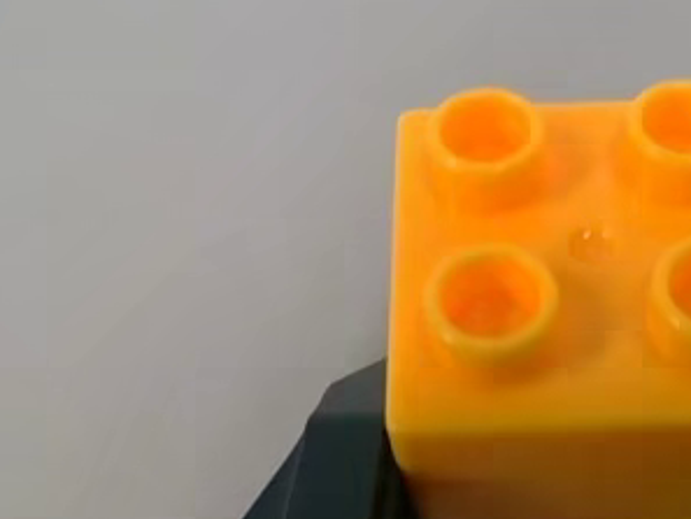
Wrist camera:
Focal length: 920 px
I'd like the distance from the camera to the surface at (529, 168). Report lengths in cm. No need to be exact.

7 cm

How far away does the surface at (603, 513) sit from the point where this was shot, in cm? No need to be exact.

8 cm

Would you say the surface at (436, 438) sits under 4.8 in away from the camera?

Yes

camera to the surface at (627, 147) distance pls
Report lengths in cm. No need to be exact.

8 cm

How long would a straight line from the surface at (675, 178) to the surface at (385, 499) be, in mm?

34 mm

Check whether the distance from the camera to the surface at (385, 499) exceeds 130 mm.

No

